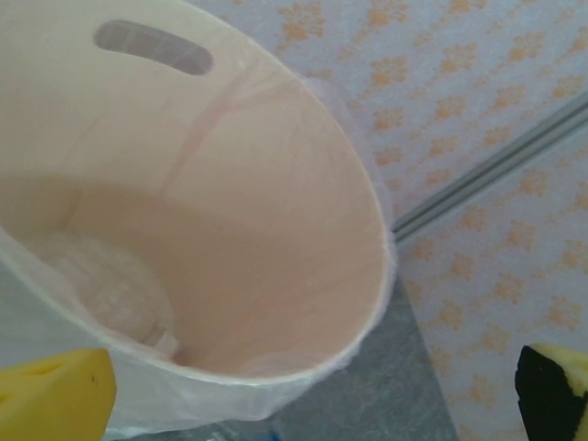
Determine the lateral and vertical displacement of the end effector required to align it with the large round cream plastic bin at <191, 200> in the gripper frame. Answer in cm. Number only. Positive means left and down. +12.2, +11.1
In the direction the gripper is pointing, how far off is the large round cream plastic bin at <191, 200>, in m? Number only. 0.324
